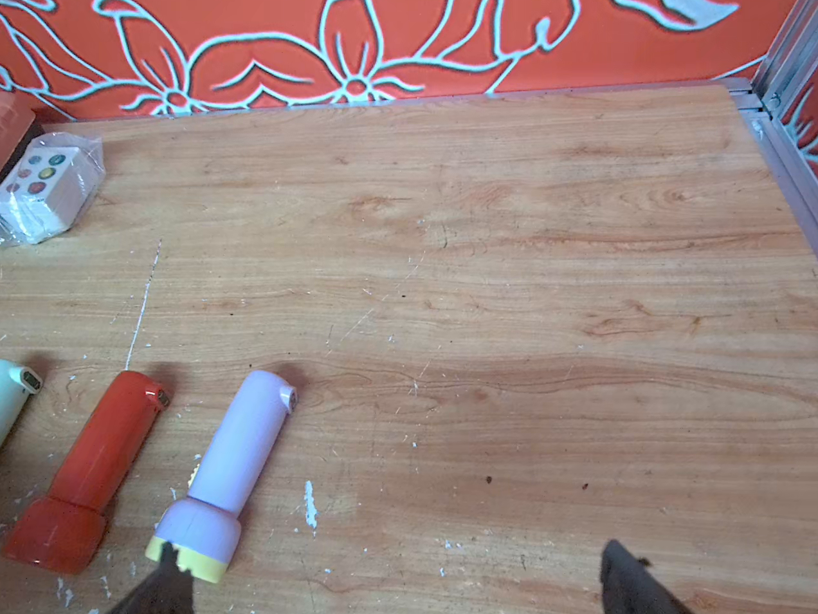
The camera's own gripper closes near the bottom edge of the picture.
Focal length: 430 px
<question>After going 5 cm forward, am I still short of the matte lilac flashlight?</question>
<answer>yes</answer>
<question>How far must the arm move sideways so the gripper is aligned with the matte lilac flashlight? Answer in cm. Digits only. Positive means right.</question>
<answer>-11.2</answer>
